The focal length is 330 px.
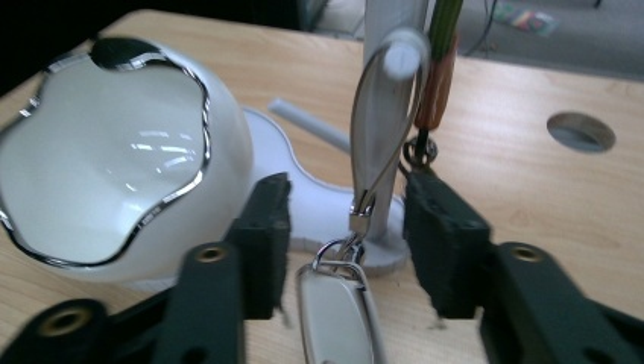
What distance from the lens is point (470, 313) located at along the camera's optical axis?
0.262 ft

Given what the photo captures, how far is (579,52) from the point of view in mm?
1356

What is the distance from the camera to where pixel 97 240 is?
19.6cm

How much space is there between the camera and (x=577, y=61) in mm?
1320

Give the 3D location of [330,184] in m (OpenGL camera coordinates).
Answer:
(0.007, -0.001, -0.240)

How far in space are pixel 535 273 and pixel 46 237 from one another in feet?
0.701

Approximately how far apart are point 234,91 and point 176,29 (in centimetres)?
16.4

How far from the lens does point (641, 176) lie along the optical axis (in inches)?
9.29

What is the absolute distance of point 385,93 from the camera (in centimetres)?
11.5

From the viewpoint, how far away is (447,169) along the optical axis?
250 millimetres

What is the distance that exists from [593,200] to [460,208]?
21.0 centimetres

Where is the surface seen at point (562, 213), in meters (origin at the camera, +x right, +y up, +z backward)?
(0.164, -0.021, -0.221)

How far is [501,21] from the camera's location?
153.5cm

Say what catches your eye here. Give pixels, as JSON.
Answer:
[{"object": "silver keychain", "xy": [339, 302]}]

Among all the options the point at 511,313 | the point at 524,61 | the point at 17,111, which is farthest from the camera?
the point at 524,61

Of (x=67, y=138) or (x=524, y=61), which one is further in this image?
(x=524, y=61)

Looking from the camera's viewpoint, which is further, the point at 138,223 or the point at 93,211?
the point at 93,211

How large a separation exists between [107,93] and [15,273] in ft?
0.462
